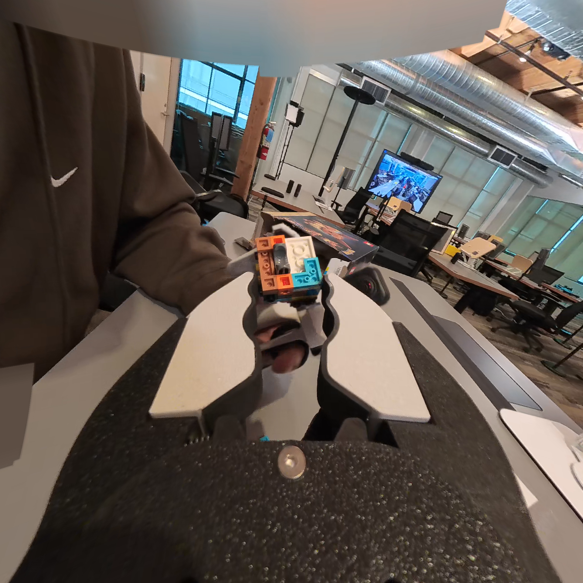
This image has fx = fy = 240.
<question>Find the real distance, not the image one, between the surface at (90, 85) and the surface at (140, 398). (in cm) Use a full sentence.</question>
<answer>The vector from the surface at (90, 85) to the surface at (140, 398) has a length of 29.1 cm.</answer>
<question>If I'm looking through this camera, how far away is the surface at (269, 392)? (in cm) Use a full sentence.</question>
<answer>Relative to the camera, the surface at (269, 392) sits at a depth of 26.6 cm.</answer>
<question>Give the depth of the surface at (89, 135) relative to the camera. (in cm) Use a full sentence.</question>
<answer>The z-distance from the camera to the surface at (89, 135) is 22.3 cm.</answer>
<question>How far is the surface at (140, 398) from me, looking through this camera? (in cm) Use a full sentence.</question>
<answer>The estimated depth of the surface at (140, 398) from the camera is 6.5 cm.</answer>
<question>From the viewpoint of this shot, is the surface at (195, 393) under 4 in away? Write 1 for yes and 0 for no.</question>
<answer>1</answer>
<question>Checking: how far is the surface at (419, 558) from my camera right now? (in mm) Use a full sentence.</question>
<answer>Seen from the camera, the surface at (419, 558) lies at a depth of 39 mm.</answer>
